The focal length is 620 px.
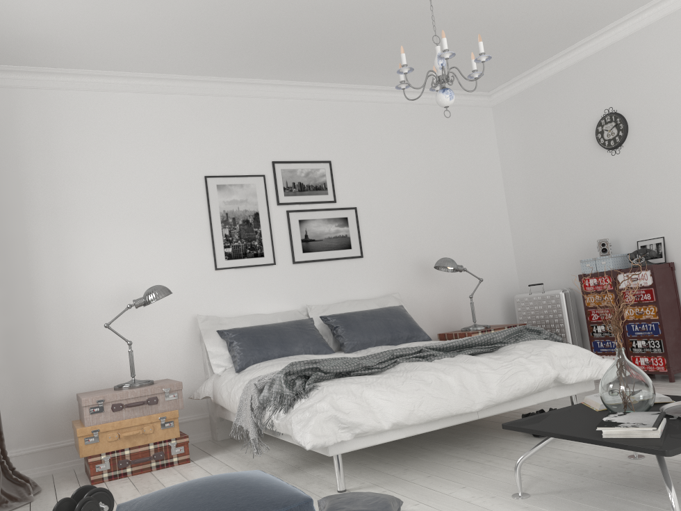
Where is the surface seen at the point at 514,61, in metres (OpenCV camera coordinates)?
(1.66, -1.85, 5.91)

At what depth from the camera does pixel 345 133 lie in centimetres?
594

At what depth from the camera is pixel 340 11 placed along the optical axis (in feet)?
14.6

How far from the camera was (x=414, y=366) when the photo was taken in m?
3.54

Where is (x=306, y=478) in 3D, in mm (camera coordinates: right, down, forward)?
(-188, 1242, 3423)

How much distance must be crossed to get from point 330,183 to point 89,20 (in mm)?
2468

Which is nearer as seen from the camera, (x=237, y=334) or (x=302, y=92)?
(x=237, y=334)

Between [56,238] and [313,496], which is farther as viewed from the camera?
[56,238]

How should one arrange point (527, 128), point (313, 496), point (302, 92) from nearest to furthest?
point (313, 496) → point (302, 92) → point (527, 128)

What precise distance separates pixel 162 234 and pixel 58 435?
1.70m

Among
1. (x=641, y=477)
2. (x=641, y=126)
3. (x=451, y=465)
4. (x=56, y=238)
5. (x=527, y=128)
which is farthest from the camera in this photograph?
(x=527, y=128)

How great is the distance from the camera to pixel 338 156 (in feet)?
19.3

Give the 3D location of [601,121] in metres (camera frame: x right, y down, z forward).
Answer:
(2.34, -1.20, 5.55)

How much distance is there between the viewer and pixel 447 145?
649 centimetres

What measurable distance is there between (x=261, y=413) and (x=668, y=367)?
3.33 metres

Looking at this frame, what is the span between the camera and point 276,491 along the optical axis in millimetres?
1875

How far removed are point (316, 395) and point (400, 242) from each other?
313 cm

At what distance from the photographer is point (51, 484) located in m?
4.08

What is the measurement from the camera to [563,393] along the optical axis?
371 centimetres

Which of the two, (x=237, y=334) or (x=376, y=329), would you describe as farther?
(x=376, y=329)

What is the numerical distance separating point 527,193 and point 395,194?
1.45m

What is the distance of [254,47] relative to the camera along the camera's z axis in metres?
4.86

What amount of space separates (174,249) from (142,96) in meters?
1.30
